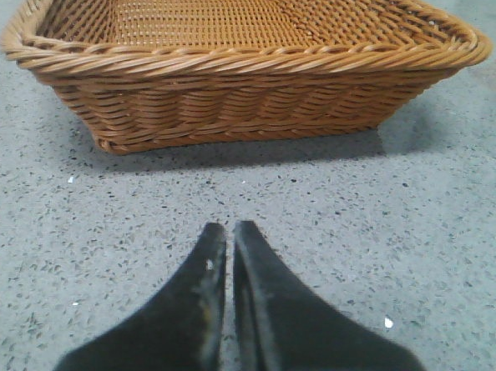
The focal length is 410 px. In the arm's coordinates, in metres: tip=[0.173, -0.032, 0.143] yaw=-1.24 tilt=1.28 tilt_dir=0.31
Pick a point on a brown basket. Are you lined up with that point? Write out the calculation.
Brown basket: pixel (238, 63)
Spot straight below the gripper: (217, 341)
Gap right in the picture ≈ 0.001 m
Gap up in the picture ≈ 0.090 m
Picture right, in the arm's axes = (cos(yaw), sin(yaw)) = (cos(-1.24), sin(-1.24)) = (0.325, -0.946)
Picture up, in the arm's axes = (-sin(yaw), cos(yaw)) = (0.946, 0.325)
Move = gap right × picture right + gap up × picture up = 0.001 × (0.325, -0.946) + 0.090 × (0.946, 0.325) = (0.085, 0.028) m
Target = tip + move = (0.173, -0.032) + (0.085, 0.028) = (0.258, -0.004) m
Length of the move = √(0.085² + 0.028²) = 0.089 m
Lined up (within 0.02 m)? 0.089 ≥ 0.02, so no
